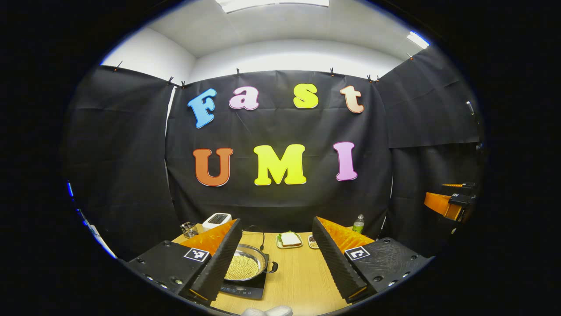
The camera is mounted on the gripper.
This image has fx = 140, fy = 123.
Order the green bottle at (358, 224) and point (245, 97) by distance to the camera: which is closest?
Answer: the green bottle at (358, 224)
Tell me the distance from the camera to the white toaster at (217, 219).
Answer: 26.4 in
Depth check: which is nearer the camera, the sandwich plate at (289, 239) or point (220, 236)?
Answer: point (220, 236)
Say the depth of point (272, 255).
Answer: 21.3 in
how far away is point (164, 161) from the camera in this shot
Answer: 31.0 in
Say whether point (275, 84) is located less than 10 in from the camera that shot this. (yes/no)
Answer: no
